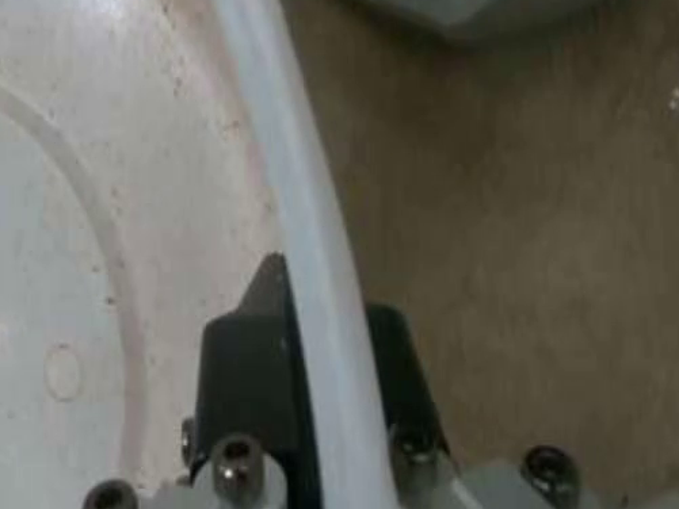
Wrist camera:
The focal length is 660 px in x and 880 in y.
Q1. How far back from the lens is pixel x=370, y=251, in centimetres? Tell me briefly.
A1. About 77.0 centimetres.

Q2. How far back from the lens is pixel x=645, y=320, in centimetres? Tell me briefly.
A2. Roughly 71.0 centimetres from the viewpoint.

Q3. How far into the scene is pixel x=670, y=219, counting from the camera, in centimetres? Answer in a sentence.
A3. The depth is 70.2 centimetres.

Q4. For my depth test, please say which of pixel x=470, y=370 and pixel x=67, y=138 is the farther object. Answer in a sentence.
A4. Pixel x=470, y=370, it's more distant.

Q5. How far away from the viewer does pixel x=353, y=148 sit, in centimetres? Answer in a sentence.
A5. It's roughly 77.0 centimetres from the lens.

Q6. distance camera pixel x=56, y=249
I need it in centimetres. Answer in a sentence.
A6. It's roughly 17.3 centimetres from the lens.

Q7. Estimate the real-world distance between pixel x=670, y=219 and pixel x=56, y=249. I need it in centimetres. Answer in a sentence.
A7. They're about 66.1 centimetres apart.

